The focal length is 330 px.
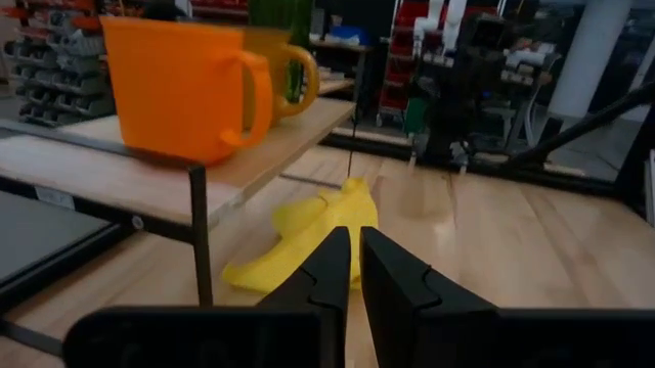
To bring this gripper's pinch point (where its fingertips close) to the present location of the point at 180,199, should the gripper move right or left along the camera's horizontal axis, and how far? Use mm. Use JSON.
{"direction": "left", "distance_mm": 96}

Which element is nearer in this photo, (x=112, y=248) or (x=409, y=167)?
(x=112, y=248)

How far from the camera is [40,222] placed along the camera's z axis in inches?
14.88

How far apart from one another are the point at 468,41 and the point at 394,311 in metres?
0.589

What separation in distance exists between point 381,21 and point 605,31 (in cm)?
258.6

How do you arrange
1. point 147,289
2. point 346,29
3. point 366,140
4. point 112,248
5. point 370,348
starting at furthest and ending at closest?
point 346,29 > point 366,140 > point 112,248 > point 147,289 > point 370,348

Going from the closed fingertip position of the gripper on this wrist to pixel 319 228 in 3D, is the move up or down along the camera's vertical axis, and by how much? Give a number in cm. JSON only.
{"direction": "down", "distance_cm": 2.8}

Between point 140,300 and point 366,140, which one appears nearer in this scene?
point 140,300

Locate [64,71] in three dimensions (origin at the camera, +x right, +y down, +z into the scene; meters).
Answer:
(-2.011, -0.889, 2.492)

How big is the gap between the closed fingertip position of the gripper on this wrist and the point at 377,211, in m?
0.416

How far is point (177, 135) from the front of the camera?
20.9cm

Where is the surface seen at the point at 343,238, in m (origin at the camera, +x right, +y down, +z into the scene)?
(0.004, 0.014, 0.094)

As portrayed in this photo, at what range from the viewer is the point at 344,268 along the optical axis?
0.248 ft

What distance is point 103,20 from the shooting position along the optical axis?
19.9 cm

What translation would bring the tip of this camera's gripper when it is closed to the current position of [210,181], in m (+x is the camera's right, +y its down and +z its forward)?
(-0.088, -0.023, 0.106)

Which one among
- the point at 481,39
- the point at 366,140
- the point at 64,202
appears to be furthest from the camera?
the point at 366,140

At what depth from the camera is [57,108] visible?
2.563 m

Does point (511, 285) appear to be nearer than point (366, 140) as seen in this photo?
Yes

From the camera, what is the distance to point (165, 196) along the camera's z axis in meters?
0.191

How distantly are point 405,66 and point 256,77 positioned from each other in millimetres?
3809

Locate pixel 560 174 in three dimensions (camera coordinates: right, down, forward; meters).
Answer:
(0.501, -0.030, 0.713)

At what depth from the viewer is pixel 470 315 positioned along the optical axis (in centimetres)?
4.4

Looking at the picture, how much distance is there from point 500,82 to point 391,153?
0.291 metres

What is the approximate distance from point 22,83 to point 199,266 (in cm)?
352.1

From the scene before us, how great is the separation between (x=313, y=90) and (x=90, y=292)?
11.39 inches

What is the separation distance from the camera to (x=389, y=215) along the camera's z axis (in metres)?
0.513

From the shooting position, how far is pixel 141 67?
0.196 meters
